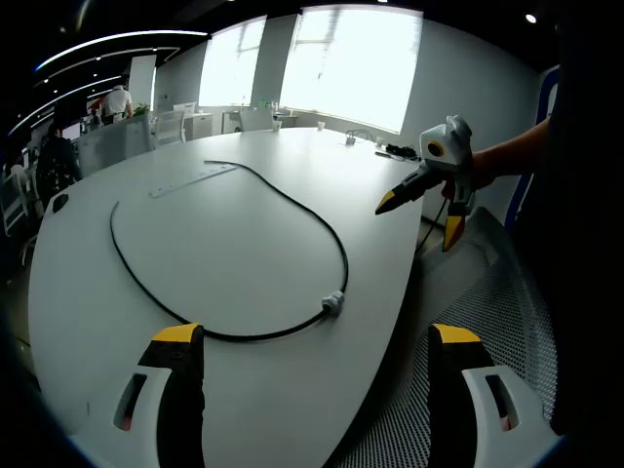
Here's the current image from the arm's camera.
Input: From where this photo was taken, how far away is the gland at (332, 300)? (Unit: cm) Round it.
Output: Around 25 centimeters.
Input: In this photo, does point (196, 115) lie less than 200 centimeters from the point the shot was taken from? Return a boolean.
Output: False
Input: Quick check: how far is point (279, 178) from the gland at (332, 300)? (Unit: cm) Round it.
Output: It comes to 44 centimeters.
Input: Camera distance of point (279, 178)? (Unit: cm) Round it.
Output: Its depth is about 59 centimeters.
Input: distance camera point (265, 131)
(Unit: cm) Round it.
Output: The camera is 135 centimeters from point (265, 131).
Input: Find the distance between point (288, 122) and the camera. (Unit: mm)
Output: I'd say 2683 millimeters.
